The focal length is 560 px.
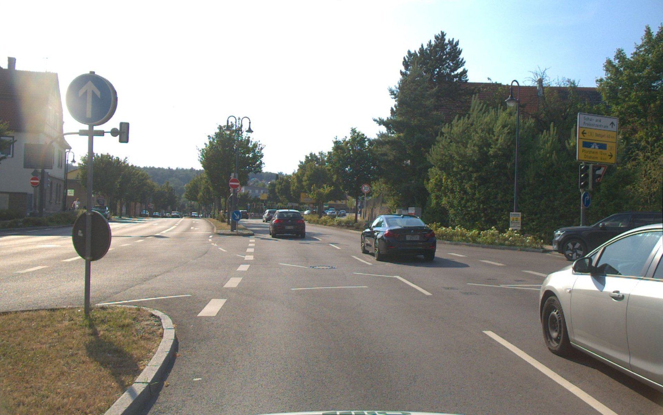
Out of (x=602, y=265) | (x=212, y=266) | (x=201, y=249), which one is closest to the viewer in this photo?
(x=602, y=265)

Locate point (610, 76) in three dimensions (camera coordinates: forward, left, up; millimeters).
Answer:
(38238, -18758, 8325)

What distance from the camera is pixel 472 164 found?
2927 centimetres

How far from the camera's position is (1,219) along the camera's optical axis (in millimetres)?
37895

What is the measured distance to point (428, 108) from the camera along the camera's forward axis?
48310 mm

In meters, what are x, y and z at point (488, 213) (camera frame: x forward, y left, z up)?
(29.02, -7.89, -0.44)

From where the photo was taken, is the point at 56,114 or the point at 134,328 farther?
the point at 56,114

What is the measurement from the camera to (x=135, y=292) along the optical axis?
32.6 feet

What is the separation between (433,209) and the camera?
33773mm

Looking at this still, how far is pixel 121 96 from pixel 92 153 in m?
63.1

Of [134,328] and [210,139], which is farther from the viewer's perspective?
[210,139]

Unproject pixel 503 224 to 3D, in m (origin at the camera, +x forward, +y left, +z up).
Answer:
(27.85, -8.32, -0.98)

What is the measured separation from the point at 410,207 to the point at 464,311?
2968 centimetres

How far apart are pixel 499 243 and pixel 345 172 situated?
18396mm

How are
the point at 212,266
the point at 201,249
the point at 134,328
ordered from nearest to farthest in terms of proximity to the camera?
1. the point at 134,328
2. the point at 212,266
3. the point at 201,249

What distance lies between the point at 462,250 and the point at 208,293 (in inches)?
561

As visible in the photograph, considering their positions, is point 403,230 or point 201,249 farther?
point 201,249

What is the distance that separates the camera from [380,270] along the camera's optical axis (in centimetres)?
1400

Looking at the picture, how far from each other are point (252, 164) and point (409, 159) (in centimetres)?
1199

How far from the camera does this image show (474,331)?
7114 millimetres

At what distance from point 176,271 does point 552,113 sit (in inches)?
1360

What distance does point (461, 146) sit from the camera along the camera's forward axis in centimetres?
2915

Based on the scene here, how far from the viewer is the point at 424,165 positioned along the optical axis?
129 ft
